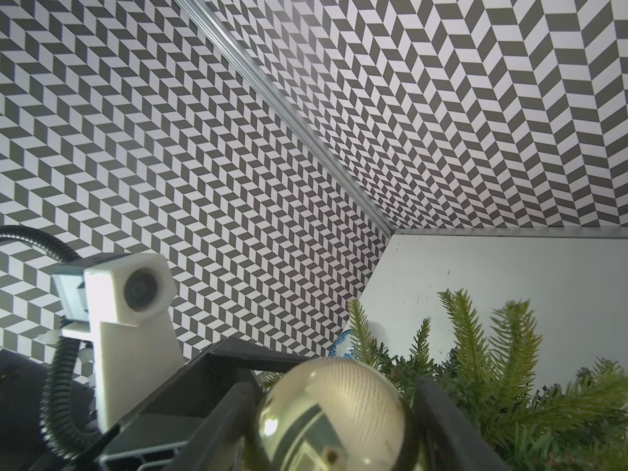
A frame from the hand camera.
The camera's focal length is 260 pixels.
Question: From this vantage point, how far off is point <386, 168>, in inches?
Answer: The depth is 25.3 inches.

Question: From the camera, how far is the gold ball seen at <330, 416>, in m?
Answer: It's about 0.068 meters away.

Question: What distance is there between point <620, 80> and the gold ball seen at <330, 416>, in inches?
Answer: I'd say 17.6 inches.

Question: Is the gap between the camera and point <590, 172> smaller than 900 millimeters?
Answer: Yes.

